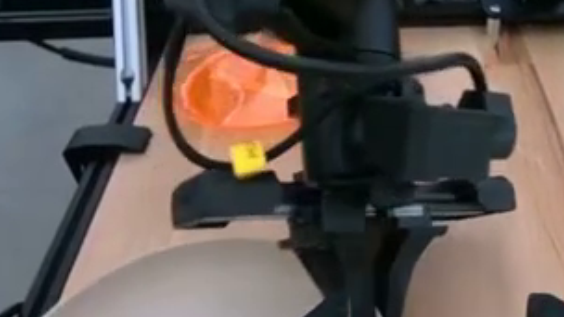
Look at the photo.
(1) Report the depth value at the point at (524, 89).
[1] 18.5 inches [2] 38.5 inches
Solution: 1
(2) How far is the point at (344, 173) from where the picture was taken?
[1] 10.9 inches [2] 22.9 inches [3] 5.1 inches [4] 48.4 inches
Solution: 1
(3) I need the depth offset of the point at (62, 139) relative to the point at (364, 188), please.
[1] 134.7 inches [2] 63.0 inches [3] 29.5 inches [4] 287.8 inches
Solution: 2
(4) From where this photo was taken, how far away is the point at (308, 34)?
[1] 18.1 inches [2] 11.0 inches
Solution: 2
